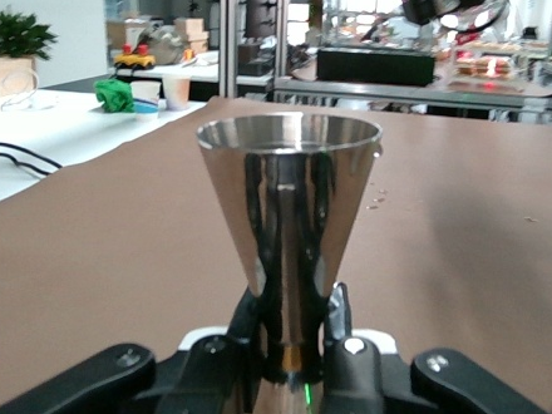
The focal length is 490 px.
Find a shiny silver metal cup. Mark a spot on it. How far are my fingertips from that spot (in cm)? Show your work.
Where the fingertips would meet: at (295, 327), depth ≈ 16.4 cm
Shiny silver metal cup: at (290, 172), depth ≈ 10.0 cm
Forward = object depth − fingertip depth = 10.0 − 16.4 = -6.4 cm
Right of the fingertips ≈ 0.3 cm
Down from the fingertips ≈ -5.6 cm
Straight-line distance = √(forward² + right² + down²) = √((-6.4)² + 0.3² + (-5.6)²) = 8.5 cm
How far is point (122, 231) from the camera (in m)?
0.545
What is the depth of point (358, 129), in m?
0.132
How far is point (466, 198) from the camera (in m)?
0.719
